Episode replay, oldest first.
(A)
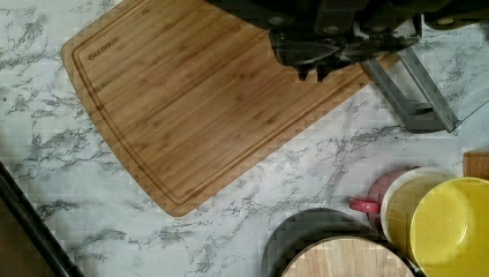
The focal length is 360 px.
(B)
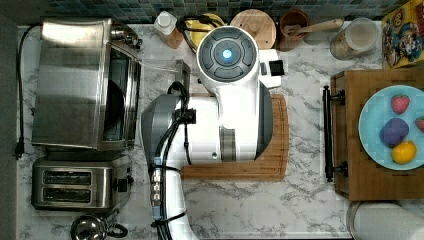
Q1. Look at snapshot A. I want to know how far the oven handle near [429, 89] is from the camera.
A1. 42.1 centimeters, roughly.

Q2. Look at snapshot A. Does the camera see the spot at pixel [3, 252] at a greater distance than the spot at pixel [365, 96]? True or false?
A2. False

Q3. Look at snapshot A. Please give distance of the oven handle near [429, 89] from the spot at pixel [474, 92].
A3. Somewhere around 12.7 centimeters.

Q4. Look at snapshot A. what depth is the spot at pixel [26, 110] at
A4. 50.4 centimeters, roughly.

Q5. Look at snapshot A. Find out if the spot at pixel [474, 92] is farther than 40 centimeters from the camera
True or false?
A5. True

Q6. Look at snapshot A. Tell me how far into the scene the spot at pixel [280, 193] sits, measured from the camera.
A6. About 49.8 centimeters.

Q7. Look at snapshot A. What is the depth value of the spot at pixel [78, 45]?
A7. Approximately 50.1 centimeters.

